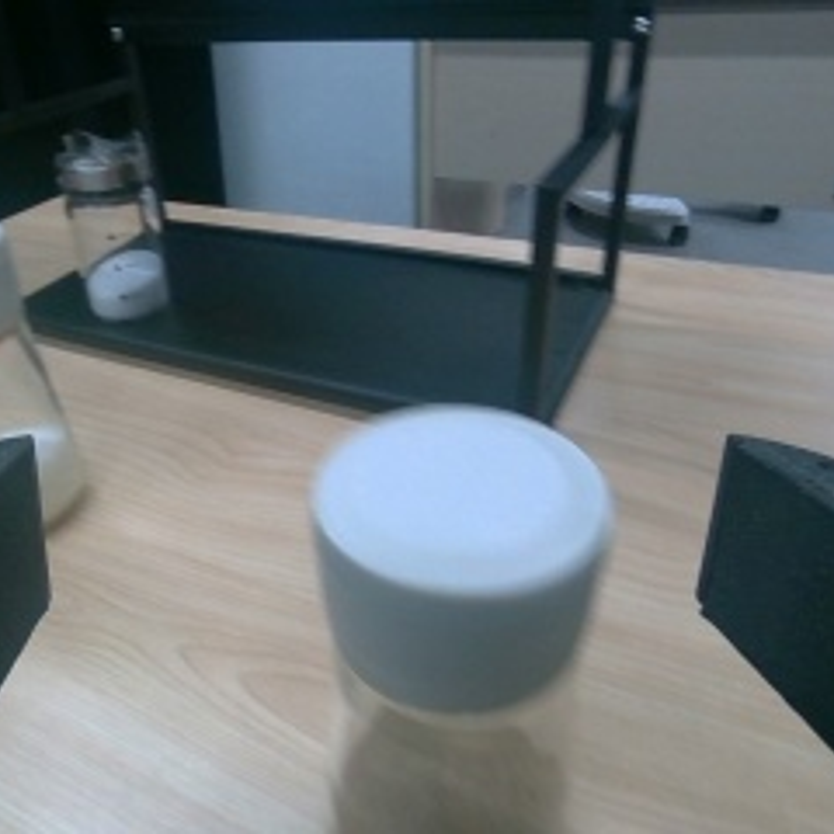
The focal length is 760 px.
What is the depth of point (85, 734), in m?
0.237
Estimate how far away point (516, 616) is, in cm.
10.8
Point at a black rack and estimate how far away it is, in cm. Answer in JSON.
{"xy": [363, 324], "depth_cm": 45.7}
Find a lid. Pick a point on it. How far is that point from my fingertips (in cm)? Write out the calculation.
Where the fingertips would meet: pixel (368, 461), depth ≈ 11.2 cm
Lid: pixel (460, 495), depth ≈ 12.2 cm
Ahead = object depth - fingertip depth = 12.2 - 11.2 = 1.0 cm
Right of the fingertips ≈ 1.6 cm
Down from the fingertips ≈ 0.6 cm
Distance = √(ahead² + right² + down²) = √(1.0² + 1.6² + 0.6²) = 2.0 cm
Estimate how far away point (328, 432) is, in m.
0.376
